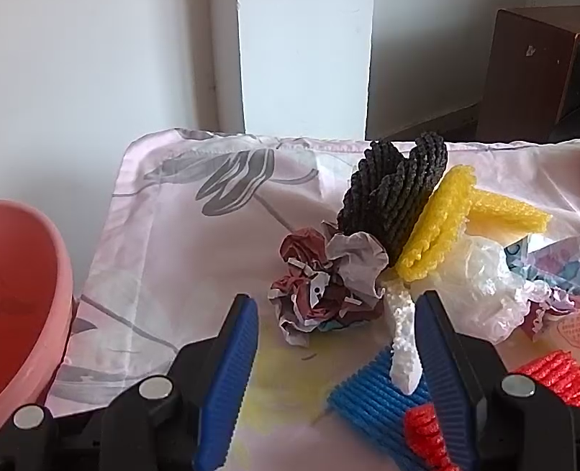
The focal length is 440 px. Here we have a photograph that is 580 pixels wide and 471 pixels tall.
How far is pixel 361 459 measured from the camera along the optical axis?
0.191 m

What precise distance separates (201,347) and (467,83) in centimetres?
154.3

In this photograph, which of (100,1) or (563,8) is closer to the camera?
(100,1)

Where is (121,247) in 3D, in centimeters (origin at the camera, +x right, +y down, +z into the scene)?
(-12.2, 1.0, 30.4)

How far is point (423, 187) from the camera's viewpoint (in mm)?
229

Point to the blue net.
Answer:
(378, 392)

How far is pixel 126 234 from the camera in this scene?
31.4 cm

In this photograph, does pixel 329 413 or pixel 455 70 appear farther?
pixel 455 70

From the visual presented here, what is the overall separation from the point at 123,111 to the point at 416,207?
599mm

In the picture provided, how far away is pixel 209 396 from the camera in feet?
0.274

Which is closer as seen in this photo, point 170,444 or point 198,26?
point 170,444

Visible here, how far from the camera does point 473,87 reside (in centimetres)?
142.7

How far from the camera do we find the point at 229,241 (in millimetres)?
316

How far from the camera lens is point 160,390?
3.23 inches

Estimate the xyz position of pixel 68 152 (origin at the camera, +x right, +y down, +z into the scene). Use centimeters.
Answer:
(-36.7, -12.8, 65.7)

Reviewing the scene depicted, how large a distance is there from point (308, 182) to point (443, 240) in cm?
17.2

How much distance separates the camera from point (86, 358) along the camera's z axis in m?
0.227

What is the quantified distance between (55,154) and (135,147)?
0.355 meters

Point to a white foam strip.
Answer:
(404, 338)
